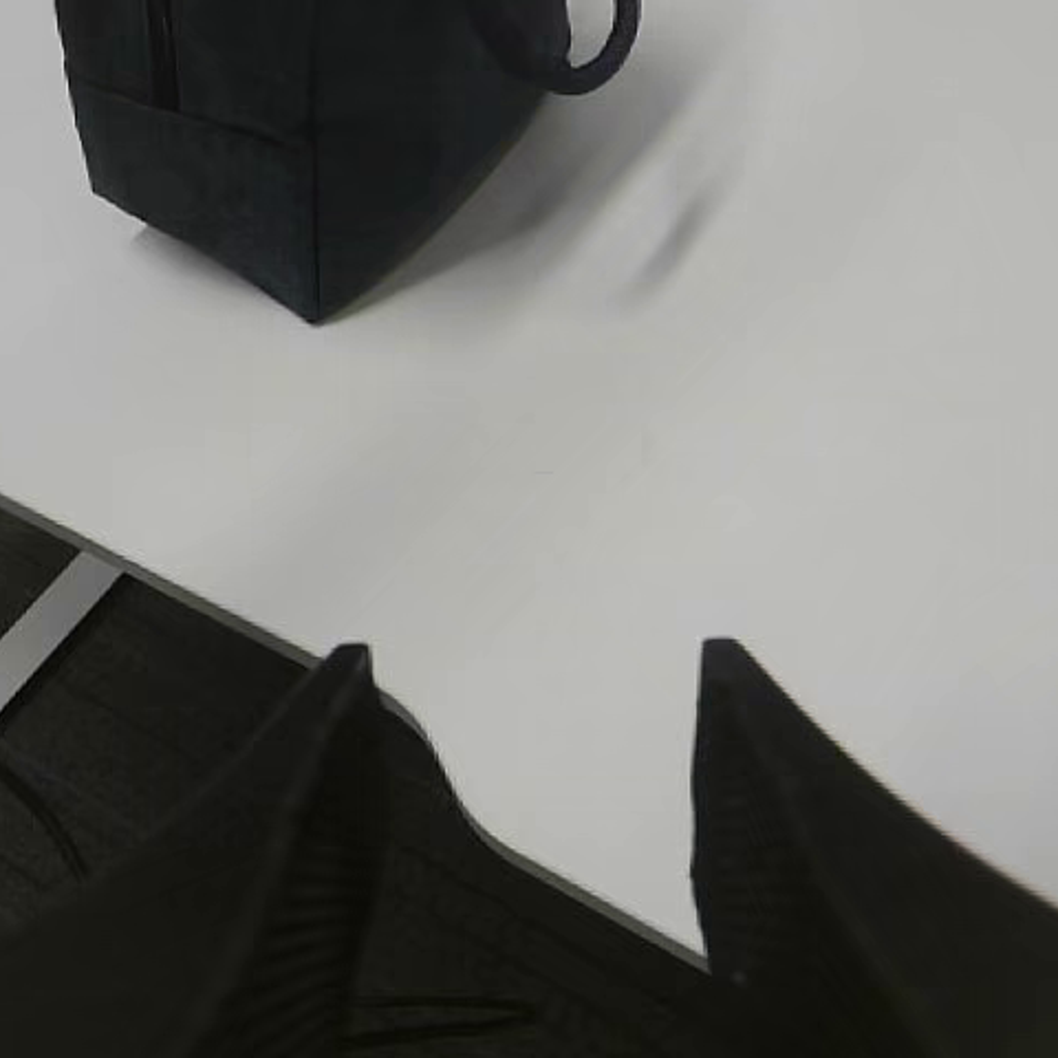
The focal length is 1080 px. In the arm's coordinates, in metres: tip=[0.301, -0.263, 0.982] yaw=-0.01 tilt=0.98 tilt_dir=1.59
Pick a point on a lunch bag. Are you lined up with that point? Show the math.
Lunch bag: at (305, 122)
Going straight down, the gripper lands at: (556, 982)
Gap right in the image ≈ -0.080 m
Gap up in the image ≈ 0.267 m
Image right, in the arm's axes = (cos(yaw), sin(yaw)) = (cos(-0.01), sin(-0.01)) = (1.000, -0.010)
Image up, in the arm's axes = (-sin(yaw), cos(yaw)) = (0.010, 1.000)
Move = gap right · image right + gap up · image up = -0.080 · (1.000, -0.010) + 0.267 · (0.010, 1.000) = (-0.077, 0.268) m
Goal = tip + move = (0.301, -0.263) + (-0.077, 0.268) = (0.224, 0.005) m
Length of the move = √((-0.077)² + 0.268²) = 0.279 m
Lined up (within 0.02 m)? 0.279 ≥ 0.02, so no
